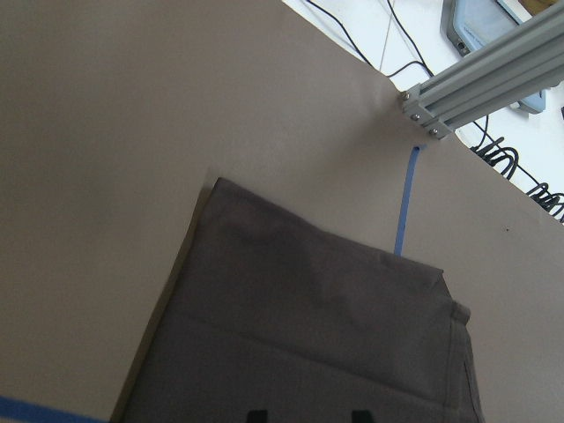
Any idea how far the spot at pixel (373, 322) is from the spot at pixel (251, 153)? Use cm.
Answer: 18.7 cm.
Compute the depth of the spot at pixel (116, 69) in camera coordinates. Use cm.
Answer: 30.0 cm.
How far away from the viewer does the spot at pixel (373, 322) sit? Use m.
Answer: 0.374 m.
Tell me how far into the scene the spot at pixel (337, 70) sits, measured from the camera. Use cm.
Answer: 43.0 cm.
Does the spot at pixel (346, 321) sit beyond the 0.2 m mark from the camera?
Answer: Yep.
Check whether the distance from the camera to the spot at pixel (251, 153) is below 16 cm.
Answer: Nope.
